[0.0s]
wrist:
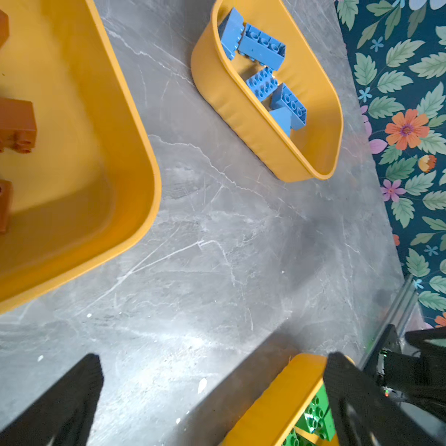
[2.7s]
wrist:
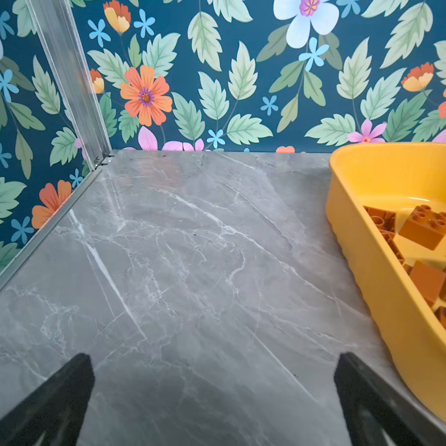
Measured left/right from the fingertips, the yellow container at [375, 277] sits 114mm right.
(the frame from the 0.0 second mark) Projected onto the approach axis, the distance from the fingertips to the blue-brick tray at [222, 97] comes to 256mm.
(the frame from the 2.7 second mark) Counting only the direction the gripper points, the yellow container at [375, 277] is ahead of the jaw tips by 79mm.
